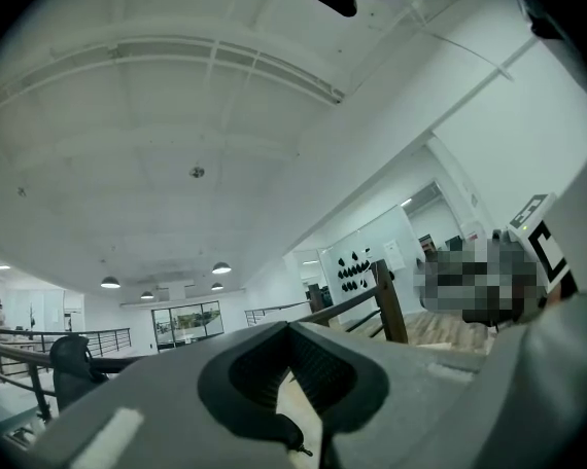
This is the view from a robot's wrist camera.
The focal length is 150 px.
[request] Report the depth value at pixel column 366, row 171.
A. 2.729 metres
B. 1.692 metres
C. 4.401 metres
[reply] B. 1.692 metres
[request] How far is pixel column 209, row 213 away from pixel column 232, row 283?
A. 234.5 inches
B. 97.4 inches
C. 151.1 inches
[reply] C. 151.1 inches
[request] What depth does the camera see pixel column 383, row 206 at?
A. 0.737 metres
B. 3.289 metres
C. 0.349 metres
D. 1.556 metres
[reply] B. 3.289 metres
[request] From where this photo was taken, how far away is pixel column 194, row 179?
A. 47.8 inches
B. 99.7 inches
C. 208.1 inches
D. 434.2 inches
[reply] B. 99.7 inches
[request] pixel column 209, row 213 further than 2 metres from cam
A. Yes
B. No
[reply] A. Yes
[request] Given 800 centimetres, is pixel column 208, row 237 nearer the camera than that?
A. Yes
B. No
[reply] A. Yes
